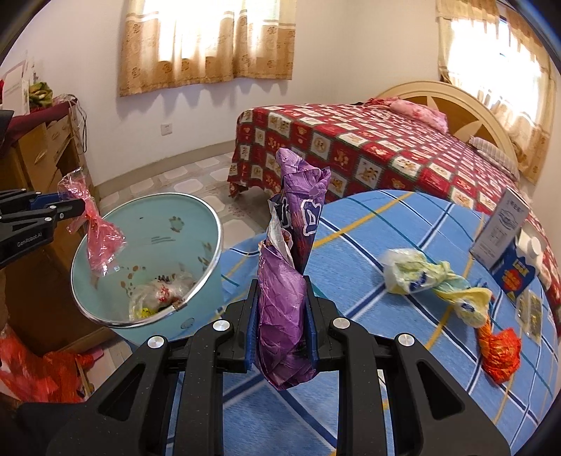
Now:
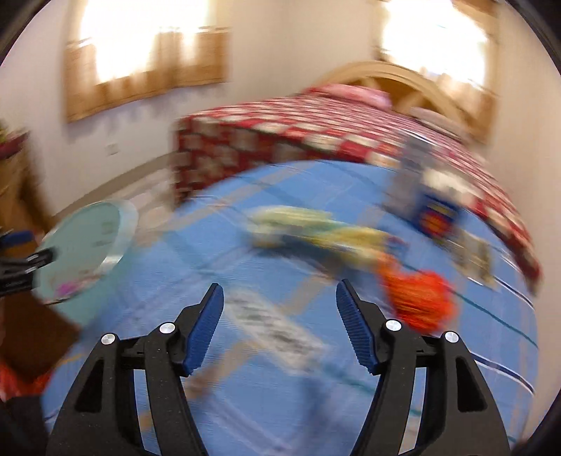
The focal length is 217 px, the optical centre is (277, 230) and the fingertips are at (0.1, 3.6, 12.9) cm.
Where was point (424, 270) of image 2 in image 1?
[506, 327]
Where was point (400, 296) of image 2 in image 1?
[493, 351]
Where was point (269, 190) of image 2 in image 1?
[376, 219]
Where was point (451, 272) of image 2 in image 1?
[517, 327]
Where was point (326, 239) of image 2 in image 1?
[451, 294]
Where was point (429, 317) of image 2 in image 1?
[505, 370]
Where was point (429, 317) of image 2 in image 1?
[506, 370]
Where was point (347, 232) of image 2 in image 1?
[468, 289]
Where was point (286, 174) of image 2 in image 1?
[389, 203]
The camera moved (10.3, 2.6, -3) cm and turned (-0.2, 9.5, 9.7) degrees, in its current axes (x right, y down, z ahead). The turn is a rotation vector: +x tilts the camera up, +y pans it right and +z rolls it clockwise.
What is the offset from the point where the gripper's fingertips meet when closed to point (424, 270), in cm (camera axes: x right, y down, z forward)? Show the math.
Same point in image 1: (506, 327)
Lens distortion: too large to triangulate
Depth: about 22.2 cm
Right of the camera: about 18.4 cm
Down from the camera: about 5.1 cm
From the fingertips = (right, down, depth) - fingertips = (18.4, 5.1, 22.2) - (0.1, 3.6, 12.9) = (18.3, 1.5, 9.3) cm
Would the fingertips close on that exact spot? no
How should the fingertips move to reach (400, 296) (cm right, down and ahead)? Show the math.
Same point in image 1: (493, 351)
Lens distortion: too large to triangulate
Depth: about 17.5 cm
Right of the camera: about 11.7 cm
Down from the camera: about 6.4 cm
From the fingertips = (right, down, depth) - fingertips = (11.7, 6.4, 17.5) - (0.1, 3.6, 12.9) = (11.6, 2.8, 4.6) cm
Would the fingertips close on that exact spot? no
